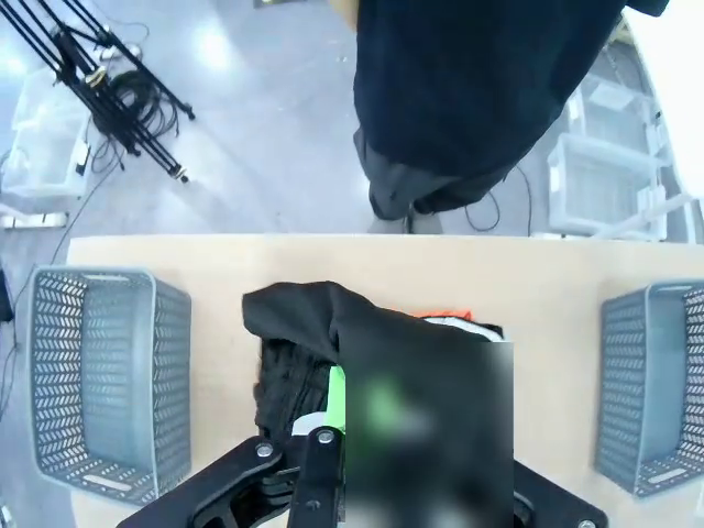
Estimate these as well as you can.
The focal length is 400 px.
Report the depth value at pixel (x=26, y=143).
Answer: 150.2 centimeters.
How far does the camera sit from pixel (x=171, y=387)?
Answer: 46.4 centimeters.
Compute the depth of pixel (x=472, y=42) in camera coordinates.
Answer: 36.1 centimeters.
